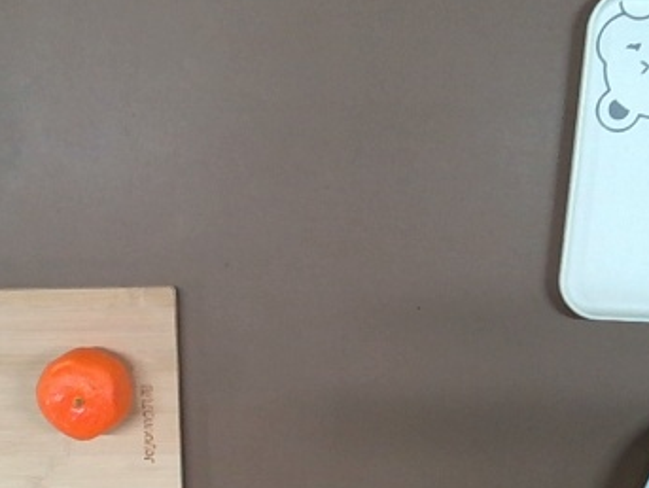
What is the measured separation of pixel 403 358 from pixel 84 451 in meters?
0.289

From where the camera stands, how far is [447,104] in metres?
0.628

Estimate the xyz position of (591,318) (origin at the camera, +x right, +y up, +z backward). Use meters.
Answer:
(0.222, -0.065, -0.644)

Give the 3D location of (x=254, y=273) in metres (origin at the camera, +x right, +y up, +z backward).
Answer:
(-0.060, -0.025, -0.621)

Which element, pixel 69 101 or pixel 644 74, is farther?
pixel 644 74

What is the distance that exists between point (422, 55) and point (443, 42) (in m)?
0.019

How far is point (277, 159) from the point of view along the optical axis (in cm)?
61.8

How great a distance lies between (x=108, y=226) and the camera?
1.994ft

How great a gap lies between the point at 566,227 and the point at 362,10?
24.4 cm

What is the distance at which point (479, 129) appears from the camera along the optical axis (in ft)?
2.072

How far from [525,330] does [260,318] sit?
225 millimetres

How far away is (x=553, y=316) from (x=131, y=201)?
36.9cm

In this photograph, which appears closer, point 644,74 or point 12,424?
point 12,424

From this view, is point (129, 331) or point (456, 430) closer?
point (129, 331)

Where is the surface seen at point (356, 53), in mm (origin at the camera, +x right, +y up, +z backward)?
(24, 152, -619)

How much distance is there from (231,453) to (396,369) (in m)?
0.161

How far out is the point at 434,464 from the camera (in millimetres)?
644

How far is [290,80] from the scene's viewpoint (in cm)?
61.5

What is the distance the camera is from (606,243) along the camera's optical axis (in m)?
0.643

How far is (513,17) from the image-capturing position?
24.75 inches

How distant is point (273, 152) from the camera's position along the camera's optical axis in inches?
24.30
